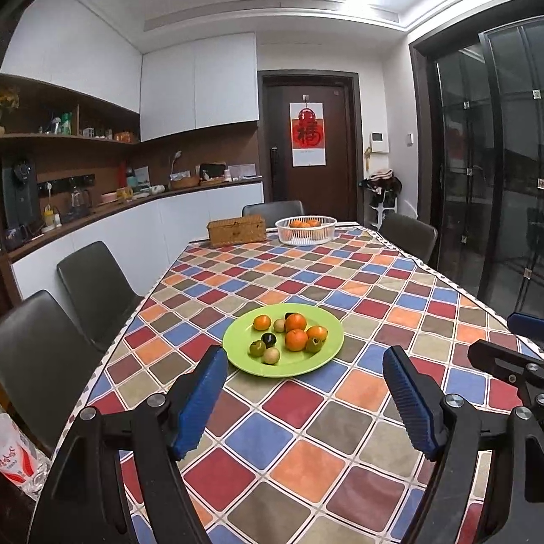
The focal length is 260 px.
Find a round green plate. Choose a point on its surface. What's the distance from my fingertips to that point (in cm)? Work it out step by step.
Where the fingertips would meet: at (305, 349), depth: about 13.1 cm
Round green plate: at (240, 332), depth: about 48.6 cm
Ahead = object depth - fingertip depth = 48.6 - 13.1 = 35.5 cm
Right of the fingertips: about -12.4 cm
Down from the fingertips: about 6.4 cm
Distance = sqrt(ahead^2 + right^2 + down^2) = sqrt(35.5^2 + (-12.4)^2 + 6.4^2) = 38.1 cm
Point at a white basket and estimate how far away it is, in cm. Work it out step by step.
Pixel: (316, 235)
Opposite edges: (277, 231), (334, 229)
Apparent size = sqrt((334 - 277)^2 + (231 - 229)^2) = 57 px
Physical size: about 23.2 cm
Distance from the camera = focal length * physical size / apparent size = 260 * 23.2 / 57 = 105.8 cm
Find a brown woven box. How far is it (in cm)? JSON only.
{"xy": [240, 229], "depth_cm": 108.1}
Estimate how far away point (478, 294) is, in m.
1.507
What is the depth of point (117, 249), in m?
1.191
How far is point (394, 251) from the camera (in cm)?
89.4
